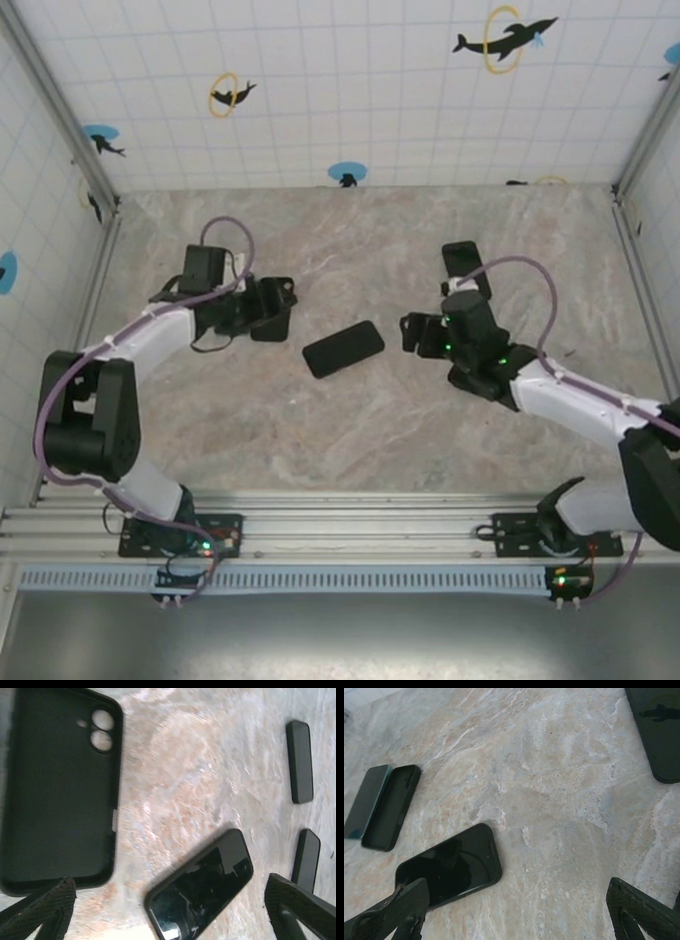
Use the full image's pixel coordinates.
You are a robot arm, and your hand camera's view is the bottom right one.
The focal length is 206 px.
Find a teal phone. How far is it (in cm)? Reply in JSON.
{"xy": [365, 801], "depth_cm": 36.9}
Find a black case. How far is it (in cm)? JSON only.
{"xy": [391, 805], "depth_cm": 34.0}
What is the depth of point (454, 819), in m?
0.279
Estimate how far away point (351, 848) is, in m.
0.350
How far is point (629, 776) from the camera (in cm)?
20.7
